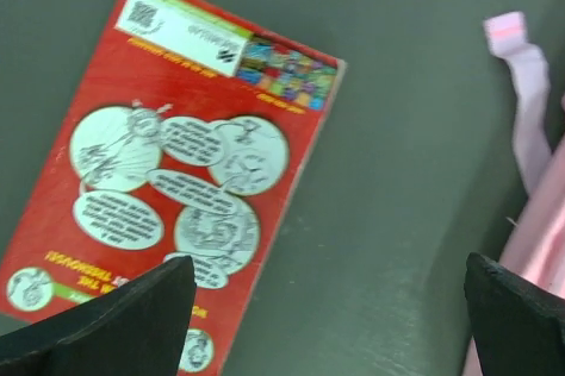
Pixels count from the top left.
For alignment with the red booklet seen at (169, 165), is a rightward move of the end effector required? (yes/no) No.
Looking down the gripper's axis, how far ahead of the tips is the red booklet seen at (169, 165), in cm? I'd say 9.8 cm.
